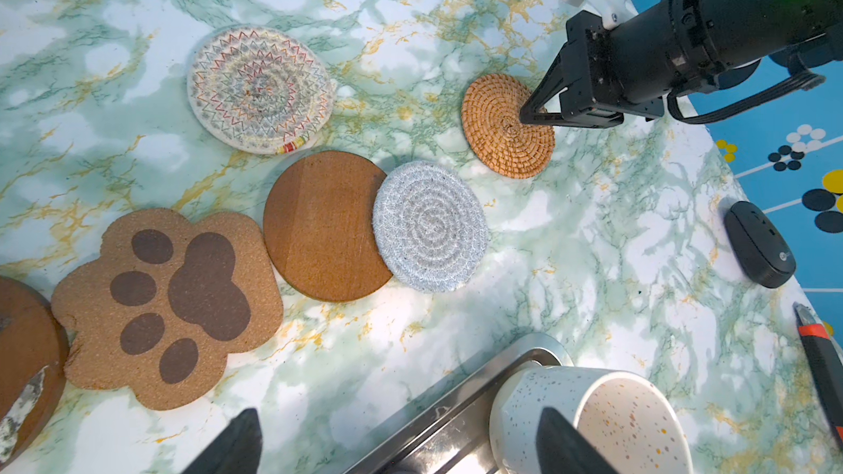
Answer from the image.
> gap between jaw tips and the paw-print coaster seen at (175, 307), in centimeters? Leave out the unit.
18.9
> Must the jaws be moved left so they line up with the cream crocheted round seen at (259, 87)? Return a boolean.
true
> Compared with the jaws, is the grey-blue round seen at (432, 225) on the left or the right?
right
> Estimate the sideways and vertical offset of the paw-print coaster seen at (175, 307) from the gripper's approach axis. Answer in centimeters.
left by 13.7 / down by 5.7
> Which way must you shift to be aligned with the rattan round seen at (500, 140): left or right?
right
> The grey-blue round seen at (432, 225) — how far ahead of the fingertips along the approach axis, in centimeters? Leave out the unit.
19.8
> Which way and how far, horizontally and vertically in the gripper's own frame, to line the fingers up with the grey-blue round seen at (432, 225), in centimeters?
right by 3.3 / down by 4.3
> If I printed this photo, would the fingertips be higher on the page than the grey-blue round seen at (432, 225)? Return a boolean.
false
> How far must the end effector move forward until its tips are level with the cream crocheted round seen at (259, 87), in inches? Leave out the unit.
9.2
